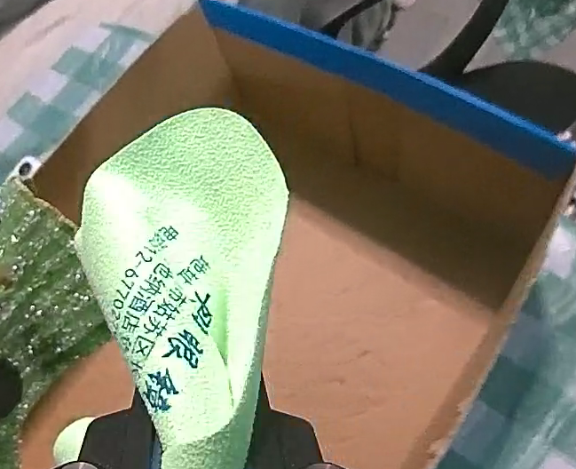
The segment joining the surface at (x=372, y=119) and the surface at (x=240, y=218) has a length of 20.2 cm.
The range from the camera to the surface at (x=185, y=439) is 8.6 cm.
The distance between the lens and the surface at (x=330, y=298) is 32.0 cm.
Of the surface at (x=240, y=218) and the surface at (x=295, y=42), the camera is farther from the surface at (x=295, y=42).
The picture puts the surface at (x=168, y=36) at a depth of 29.0 cm.
The z-distance from the camera to the surface at (x=24, y=162) is 40.6 cm.
From the viewpoint of this photo, the surface at (x=372, y=119) is 29.4 cm away.
